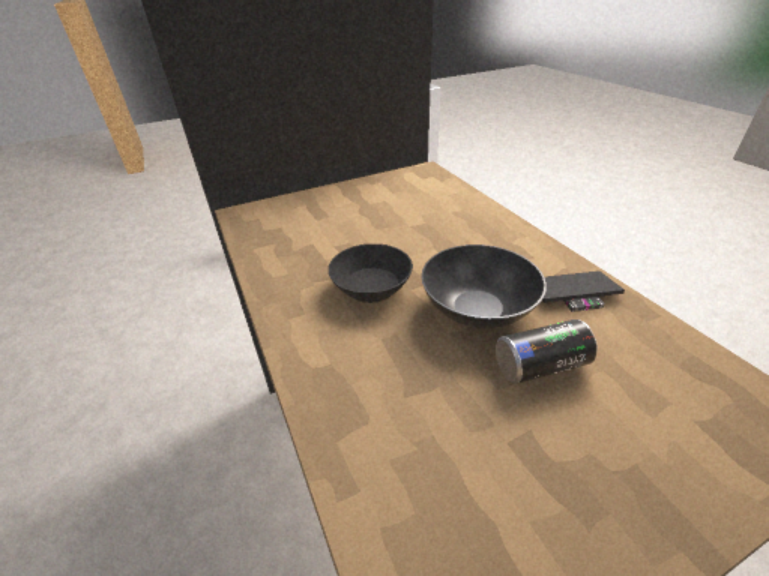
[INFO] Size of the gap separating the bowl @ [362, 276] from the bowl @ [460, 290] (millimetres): 26
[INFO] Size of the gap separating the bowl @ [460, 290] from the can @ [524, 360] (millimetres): 22
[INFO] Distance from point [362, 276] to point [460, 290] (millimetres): 181
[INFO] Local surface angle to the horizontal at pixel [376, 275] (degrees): 2
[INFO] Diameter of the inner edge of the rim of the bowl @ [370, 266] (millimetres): 143
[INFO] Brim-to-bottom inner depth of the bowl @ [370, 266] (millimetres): 39
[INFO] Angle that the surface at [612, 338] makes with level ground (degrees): 0
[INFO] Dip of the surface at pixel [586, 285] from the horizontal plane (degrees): 9
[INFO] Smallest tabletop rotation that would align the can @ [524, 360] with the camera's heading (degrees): 76
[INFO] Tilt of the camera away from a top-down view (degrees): 52
